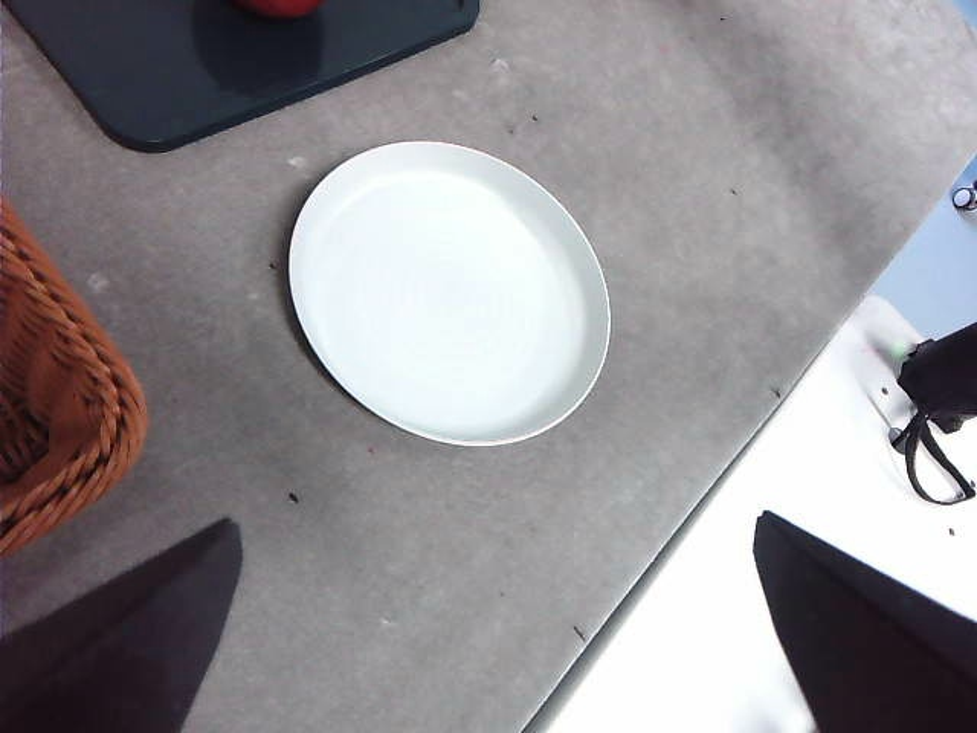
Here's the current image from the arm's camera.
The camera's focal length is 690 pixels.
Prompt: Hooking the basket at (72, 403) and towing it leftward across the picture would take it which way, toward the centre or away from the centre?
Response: away from the centre

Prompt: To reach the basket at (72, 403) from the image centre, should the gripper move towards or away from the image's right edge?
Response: away from

